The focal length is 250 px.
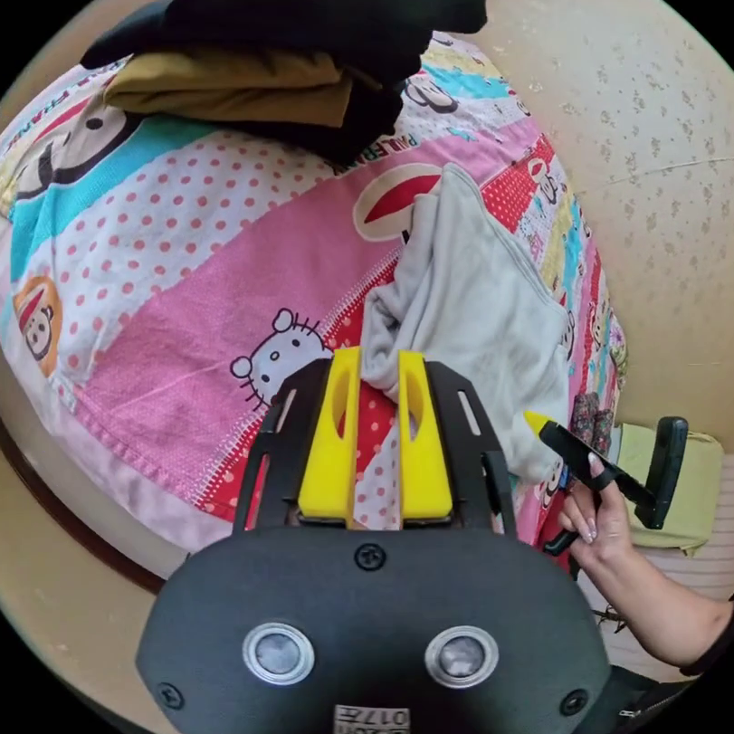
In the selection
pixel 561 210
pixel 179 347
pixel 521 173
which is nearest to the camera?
pixel 179 347

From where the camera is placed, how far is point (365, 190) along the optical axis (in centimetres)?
24.1

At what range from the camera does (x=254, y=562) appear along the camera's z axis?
0.045 metres

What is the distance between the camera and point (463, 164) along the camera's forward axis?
13.07 inches

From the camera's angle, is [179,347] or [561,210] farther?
[561,210]

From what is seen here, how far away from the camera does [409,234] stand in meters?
0.274

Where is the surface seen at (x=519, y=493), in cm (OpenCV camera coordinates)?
(30.6, 26.0, 42.3)

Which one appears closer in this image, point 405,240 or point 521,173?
point 405,240

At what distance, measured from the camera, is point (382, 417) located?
24.5 cm

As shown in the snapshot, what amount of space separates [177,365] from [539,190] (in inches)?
37.20

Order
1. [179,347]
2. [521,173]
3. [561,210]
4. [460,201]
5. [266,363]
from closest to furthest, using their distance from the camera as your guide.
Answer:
[179,347] < [266,363] < [460,201] < [521,173] < [561,210]

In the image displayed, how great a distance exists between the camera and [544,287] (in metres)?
0.378

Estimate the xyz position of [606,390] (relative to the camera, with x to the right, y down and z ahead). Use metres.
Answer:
(1.244, 0.135, 0.958)

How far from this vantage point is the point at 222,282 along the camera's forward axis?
173 mm

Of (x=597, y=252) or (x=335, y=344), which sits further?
(x=597, y=252)

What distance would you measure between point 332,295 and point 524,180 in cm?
69.0

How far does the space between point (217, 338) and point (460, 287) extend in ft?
0.789

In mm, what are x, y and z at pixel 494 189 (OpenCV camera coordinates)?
(240, -338, 376)

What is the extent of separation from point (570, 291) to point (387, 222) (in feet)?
2.250

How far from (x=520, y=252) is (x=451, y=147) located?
220 millimetres

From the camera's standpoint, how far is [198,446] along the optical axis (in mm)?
157

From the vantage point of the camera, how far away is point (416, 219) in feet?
0.836

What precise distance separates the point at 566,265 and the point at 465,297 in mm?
646
